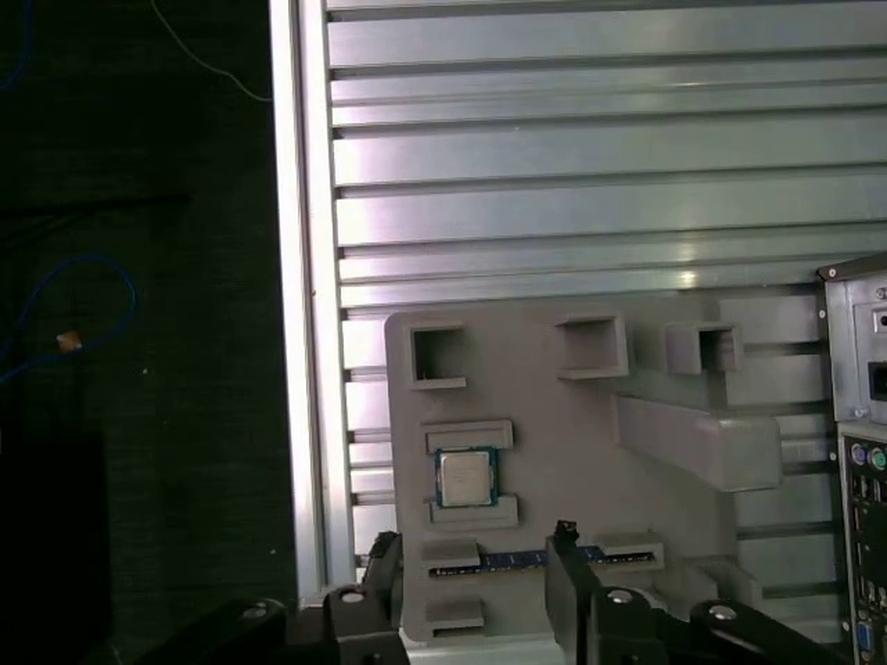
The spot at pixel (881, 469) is 3.6 centimeters above the work surface.
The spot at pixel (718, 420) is 14.0 centimeters above the work surface.
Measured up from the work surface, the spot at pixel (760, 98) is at 0.0 centimeters.
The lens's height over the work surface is 35.6 centimeters.
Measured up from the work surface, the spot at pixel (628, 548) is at 2.1 centimeters.
